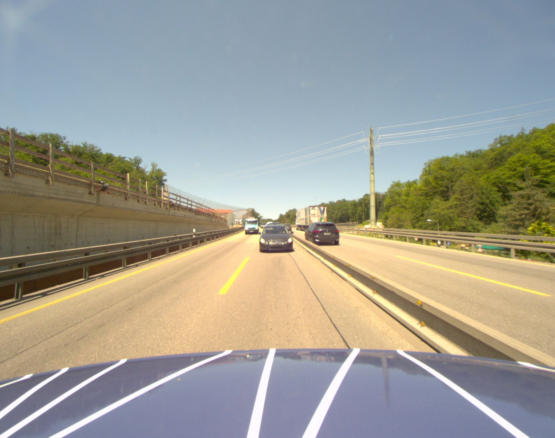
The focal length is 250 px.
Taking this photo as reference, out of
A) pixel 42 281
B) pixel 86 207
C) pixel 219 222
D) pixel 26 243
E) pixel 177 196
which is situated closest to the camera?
pixel 42 281

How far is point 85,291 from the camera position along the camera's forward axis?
642 cm

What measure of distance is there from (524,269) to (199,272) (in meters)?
11.0

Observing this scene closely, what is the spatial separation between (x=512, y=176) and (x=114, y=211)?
277ft

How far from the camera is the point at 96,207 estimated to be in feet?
43.2

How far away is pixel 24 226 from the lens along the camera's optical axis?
1024 centimetres

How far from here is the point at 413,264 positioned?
373 inches

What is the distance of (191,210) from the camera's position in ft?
99.9

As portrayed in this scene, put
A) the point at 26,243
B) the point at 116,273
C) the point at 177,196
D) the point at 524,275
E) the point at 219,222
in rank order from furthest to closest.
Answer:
the point at 219,222
the point at 177,196
the point at 26,243
the point at 116,273
the point at 524,275

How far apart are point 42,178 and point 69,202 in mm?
1655

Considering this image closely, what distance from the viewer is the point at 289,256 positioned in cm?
1219

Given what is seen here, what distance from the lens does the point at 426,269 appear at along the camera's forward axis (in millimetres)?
8444

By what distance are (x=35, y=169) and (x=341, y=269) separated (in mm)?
11975

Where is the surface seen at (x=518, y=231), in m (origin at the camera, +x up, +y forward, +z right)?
(-1.63, 31.51, 29.98)

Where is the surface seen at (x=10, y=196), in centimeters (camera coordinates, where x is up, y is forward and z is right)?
(79, 869, -956)

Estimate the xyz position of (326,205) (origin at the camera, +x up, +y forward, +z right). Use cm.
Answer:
(187, 3560, 695)

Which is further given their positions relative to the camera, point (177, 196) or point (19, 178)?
point (177, 196)

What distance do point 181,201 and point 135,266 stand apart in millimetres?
15938

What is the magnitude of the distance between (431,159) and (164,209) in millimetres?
83414

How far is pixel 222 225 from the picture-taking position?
6607 centimetres

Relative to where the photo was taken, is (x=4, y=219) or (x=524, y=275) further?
(x=4, y=219)

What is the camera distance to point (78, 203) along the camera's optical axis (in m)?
11.9
